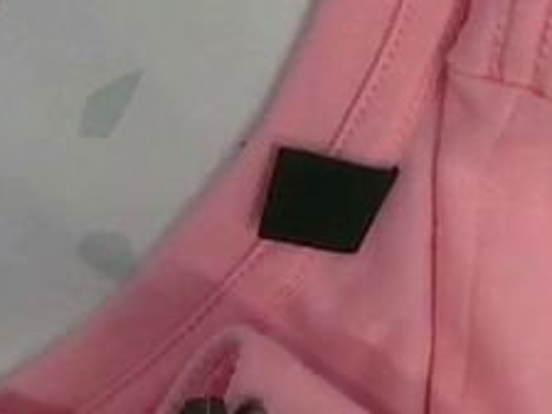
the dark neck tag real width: 1.8 cm
